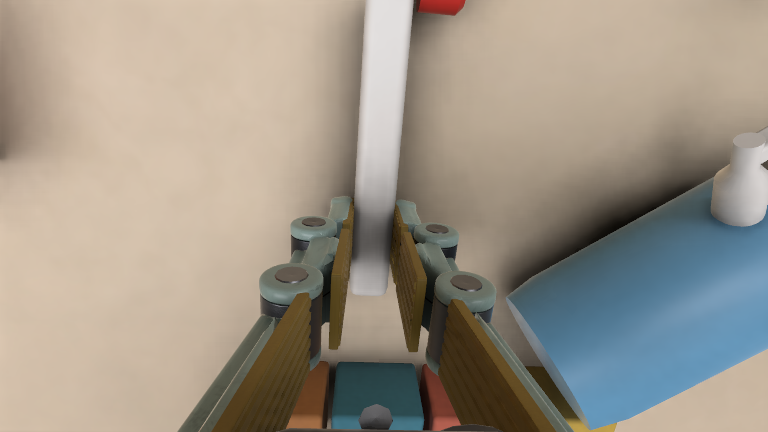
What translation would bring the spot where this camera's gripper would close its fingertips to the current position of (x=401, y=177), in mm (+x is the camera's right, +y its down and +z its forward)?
(16, -36, 26)

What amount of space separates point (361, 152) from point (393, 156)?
0.016 metres

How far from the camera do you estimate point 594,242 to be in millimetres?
237

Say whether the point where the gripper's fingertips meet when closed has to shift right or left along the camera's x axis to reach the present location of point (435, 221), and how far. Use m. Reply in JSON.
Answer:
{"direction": "right", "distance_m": 0.038}

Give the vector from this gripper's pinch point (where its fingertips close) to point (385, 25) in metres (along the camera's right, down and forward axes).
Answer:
(0.007, -0.099, -0.029)

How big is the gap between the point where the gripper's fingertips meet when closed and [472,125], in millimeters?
88

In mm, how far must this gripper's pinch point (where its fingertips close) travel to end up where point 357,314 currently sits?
77

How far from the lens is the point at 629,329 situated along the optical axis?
18.2 cm

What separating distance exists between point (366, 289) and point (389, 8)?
142 mm

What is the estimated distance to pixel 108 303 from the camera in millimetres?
248

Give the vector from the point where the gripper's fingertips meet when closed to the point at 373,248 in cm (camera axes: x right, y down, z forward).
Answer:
(0.0, 0.5, 0.6)

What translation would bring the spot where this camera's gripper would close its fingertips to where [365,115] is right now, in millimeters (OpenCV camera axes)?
(-3, -62, -16)

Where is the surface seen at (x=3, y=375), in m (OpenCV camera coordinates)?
(-0.257, 0.108, 0.262)

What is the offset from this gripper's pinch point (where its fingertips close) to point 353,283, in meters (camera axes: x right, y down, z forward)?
(-0.011, 0.025, 0.014)

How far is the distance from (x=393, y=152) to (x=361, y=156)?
0.016 meters

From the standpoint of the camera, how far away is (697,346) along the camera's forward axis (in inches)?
7.03

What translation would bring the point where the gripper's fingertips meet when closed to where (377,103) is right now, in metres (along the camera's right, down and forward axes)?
(0.003, -0.067, -0.018)

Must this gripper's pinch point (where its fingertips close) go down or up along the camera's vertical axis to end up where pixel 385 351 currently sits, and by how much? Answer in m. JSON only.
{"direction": "down", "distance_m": 0.082}

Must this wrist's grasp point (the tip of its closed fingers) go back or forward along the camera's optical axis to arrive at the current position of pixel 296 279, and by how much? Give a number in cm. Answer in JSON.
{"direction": "back", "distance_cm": 7.9}

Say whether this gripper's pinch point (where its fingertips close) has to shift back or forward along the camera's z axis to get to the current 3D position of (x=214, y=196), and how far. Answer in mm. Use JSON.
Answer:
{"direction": "forward", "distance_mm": 24}
